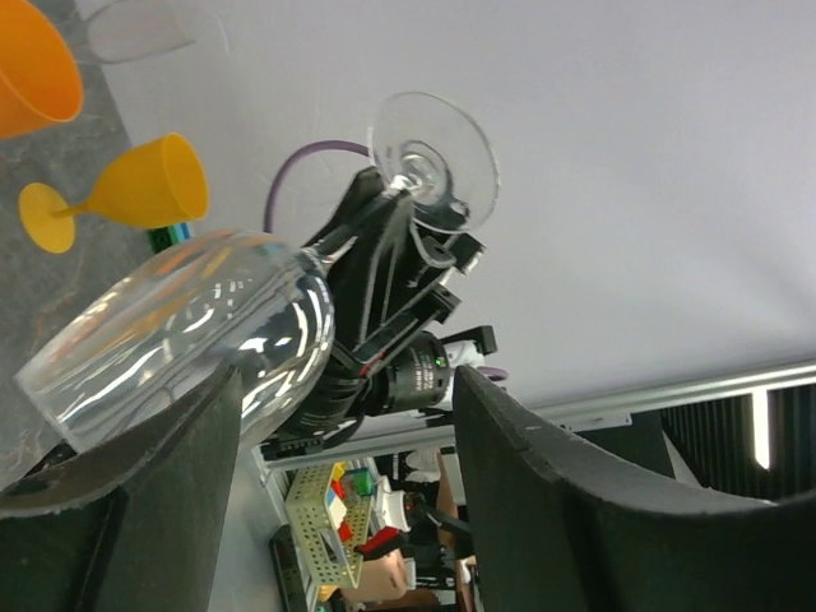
**Question:** Along the approach vector, what's the offset from the TCP to the yellow goblet at (151,190)? In cm, please.
**Answer:** Close to 32.9 cm.

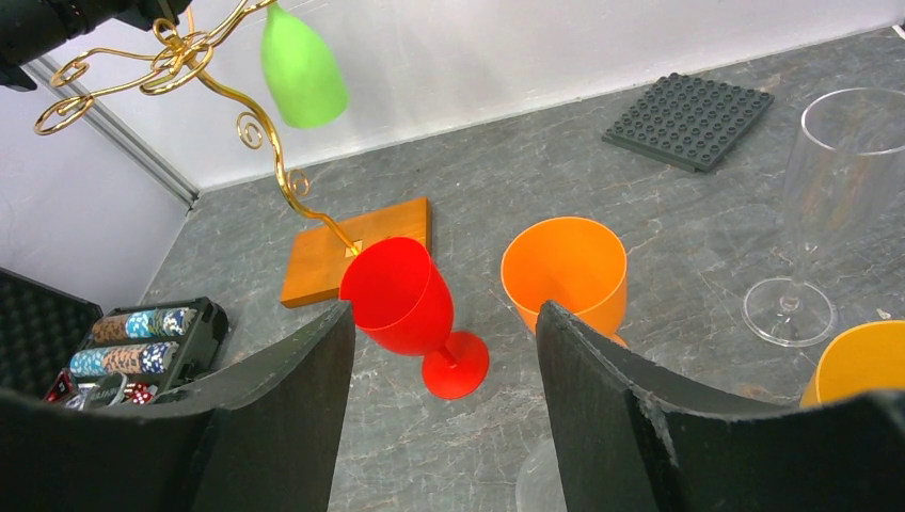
**Question:** Along the approach vector, what's the offset from the TCP to the yellow cup at (862,360)? In cm, please.
**Answer:** Close to 2.7 cm.

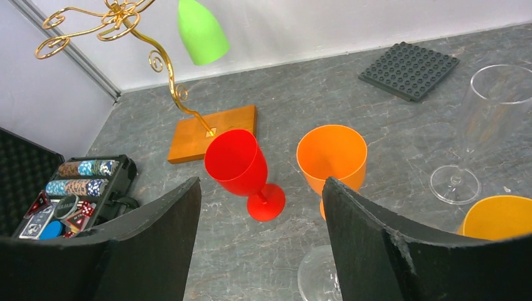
**Question:** Along the approach vector, what's the offset from the TCP to the yellow cup at (497,219)? In cm, please.
**Answer:** Close to 3.1 cm.

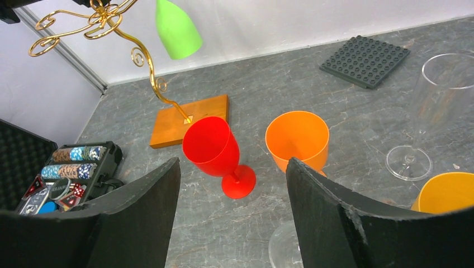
**Question:** Along the approach vector, what's the offset from the TCP to the yellow cup at (446,194)? In cm, please.
**Answer:** Close to 3.0 cm.

